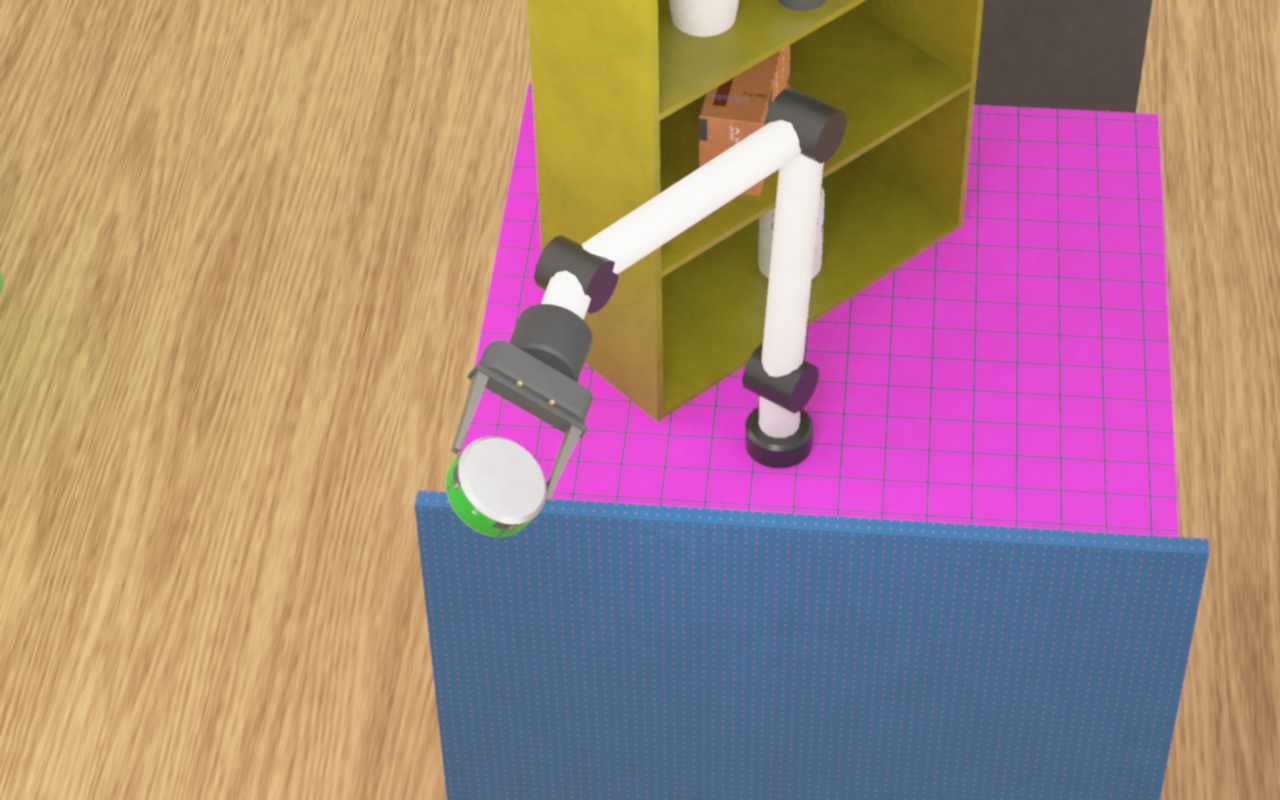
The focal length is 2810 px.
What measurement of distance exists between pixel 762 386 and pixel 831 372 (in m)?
0.184

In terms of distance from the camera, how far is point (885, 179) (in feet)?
10.587

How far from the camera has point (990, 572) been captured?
2738 millimetres

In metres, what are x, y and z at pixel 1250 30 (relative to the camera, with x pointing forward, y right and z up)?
(4.785, 1.038, 0.628)

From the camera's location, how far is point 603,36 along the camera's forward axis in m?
2.670

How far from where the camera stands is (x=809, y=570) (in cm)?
276.2

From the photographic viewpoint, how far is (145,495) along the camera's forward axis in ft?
13.411

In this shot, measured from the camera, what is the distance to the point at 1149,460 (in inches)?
115.35

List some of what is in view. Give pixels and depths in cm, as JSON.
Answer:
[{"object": "can", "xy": [496, 486], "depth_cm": 243.0}]

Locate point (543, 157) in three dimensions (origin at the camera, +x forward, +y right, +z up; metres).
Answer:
(2.883, -0.099, 0.248)

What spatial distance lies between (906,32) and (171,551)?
1.479 metres

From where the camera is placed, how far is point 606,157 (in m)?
2.781

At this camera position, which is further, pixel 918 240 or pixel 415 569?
pixel 415 569

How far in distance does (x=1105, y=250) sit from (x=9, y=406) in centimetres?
182.0

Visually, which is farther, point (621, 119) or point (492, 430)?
point (492, 430)

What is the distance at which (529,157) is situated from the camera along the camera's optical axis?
10.745 ft

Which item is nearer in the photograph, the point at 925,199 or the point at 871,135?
the point at 871,135

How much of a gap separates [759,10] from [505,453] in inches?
23.37
